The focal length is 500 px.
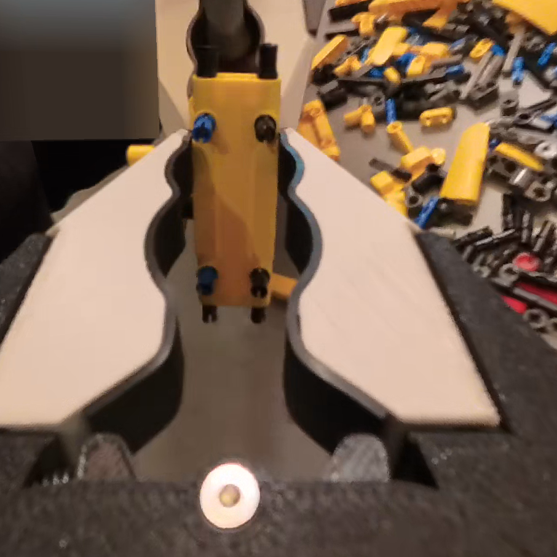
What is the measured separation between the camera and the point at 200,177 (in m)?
0.132

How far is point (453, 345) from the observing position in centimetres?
7.9

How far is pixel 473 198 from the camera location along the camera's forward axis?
0.212 metres

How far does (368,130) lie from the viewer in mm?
267

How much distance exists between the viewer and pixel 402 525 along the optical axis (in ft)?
0.187

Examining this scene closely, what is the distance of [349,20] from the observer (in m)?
0.346

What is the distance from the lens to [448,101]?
0.848ft

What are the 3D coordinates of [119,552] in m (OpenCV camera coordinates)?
(-0.016, 0.025, 0.053)

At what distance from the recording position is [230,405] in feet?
0.696

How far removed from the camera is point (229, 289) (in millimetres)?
144

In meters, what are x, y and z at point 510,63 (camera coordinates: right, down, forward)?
(0.122, -0.116, 0.252)

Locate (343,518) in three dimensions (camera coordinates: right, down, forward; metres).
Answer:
(0.006, 0.023, 0.057)
